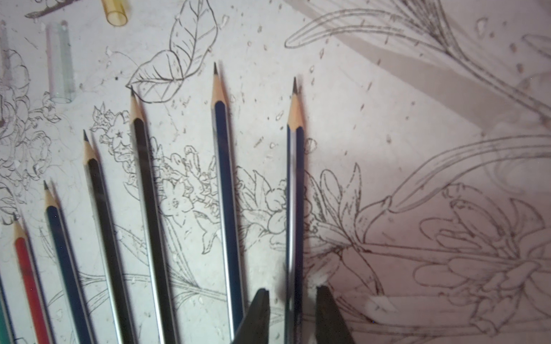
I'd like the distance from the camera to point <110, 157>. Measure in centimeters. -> ~14.8 cm
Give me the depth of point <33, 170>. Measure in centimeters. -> ~17.9 cm
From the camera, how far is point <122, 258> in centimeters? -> ~14.4 cm
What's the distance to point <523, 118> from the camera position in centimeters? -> ~7.1 cm
